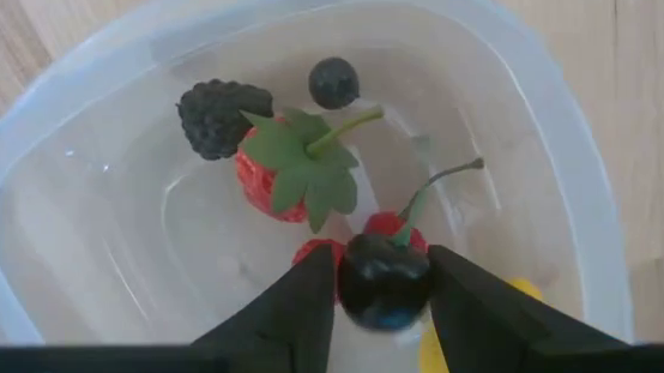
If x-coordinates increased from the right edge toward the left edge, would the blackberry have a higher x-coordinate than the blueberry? yes
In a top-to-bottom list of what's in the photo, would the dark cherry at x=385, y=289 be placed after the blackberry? yes
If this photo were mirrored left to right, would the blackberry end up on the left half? no
